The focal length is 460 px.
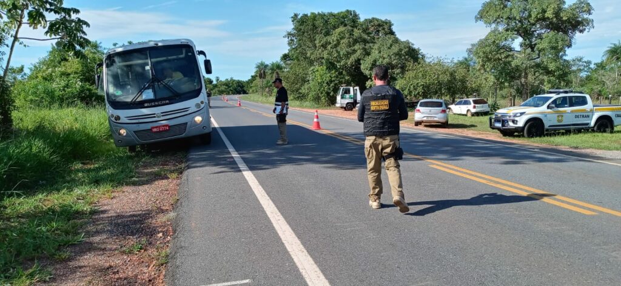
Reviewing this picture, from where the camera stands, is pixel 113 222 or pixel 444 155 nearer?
pixel 113 222

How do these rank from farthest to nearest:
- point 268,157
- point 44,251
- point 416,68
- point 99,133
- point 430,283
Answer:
point 416,68, point 99,133, point 268,157, point 44,251, point 430,283

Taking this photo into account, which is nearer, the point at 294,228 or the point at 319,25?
the point at 294,228

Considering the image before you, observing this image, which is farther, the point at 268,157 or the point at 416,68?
the point at 416,68

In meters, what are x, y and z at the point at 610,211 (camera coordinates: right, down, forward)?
(3.80, 0.86, 5.78)

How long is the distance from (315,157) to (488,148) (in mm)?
5085

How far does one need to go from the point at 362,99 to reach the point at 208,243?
102 inches

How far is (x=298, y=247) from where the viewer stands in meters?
4.63

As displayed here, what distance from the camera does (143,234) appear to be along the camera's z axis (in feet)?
17.4

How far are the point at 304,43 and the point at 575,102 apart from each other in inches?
1938

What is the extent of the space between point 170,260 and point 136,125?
7.13 m

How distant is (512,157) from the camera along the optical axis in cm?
1057

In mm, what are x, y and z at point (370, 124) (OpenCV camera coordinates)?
(750, -232, 5746)

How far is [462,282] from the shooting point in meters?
3.77

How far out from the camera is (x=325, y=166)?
30.5 feet

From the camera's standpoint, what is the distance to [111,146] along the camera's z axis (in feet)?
42.2

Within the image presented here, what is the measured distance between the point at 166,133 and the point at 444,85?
1175 inches

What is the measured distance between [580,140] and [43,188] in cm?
1549

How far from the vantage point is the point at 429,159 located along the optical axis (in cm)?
1013

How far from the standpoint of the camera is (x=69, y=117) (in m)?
14.8

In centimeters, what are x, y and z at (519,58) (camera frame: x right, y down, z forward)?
(1372, -556, 3003)

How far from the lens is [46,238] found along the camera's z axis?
16.5 ft

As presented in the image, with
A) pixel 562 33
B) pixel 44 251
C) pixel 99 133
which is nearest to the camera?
pixel 44 251
